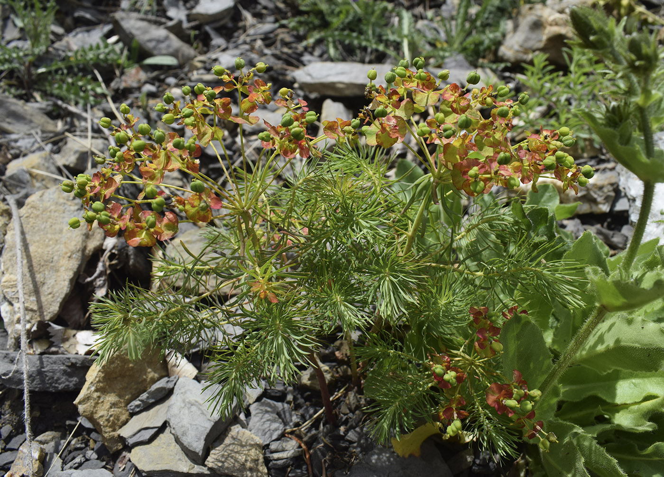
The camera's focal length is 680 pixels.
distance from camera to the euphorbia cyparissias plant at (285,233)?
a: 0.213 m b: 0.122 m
a
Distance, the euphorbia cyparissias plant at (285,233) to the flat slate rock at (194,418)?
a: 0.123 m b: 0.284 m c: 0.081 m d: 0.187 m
c
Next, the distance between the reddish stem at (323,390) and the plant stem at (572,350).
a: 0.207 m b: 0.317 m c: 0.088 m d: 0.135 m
c
